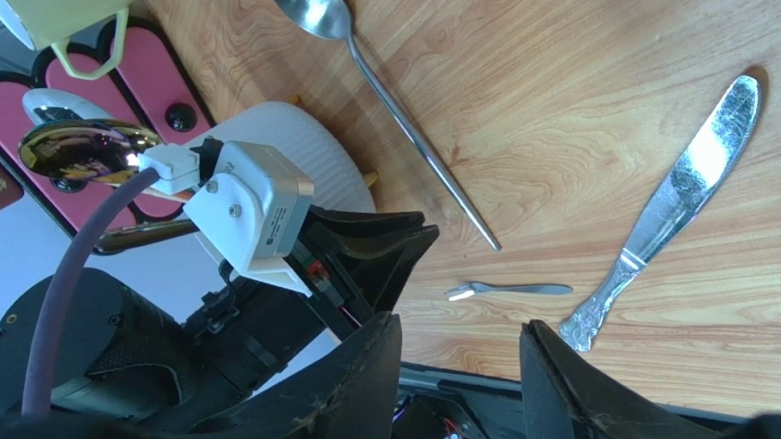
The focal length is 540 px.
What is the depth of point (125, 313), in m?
0.227
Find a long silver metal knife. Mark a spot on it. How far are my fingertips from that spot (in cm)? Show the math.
Where the fingertips would meet: pixel (458, 319), depth ≈ 14.9 cm
Long silver metal knife: pixel (705, 162), depth ≈ 21.2 cm
Forward = object depth - fingertip depth = 21.2 - 14.9 = 6.3 cm
Right of the fingertips ≈ 9.8 cm
Down from the fingertips ≈ -5.5 cm
Total distance = √(forward² + right² + down²) = √(6.3² + 9.8² + (-5.5)²) = 12.9 cm
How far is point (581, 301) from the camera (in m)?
0.337
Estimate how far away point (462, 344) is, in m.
0.517
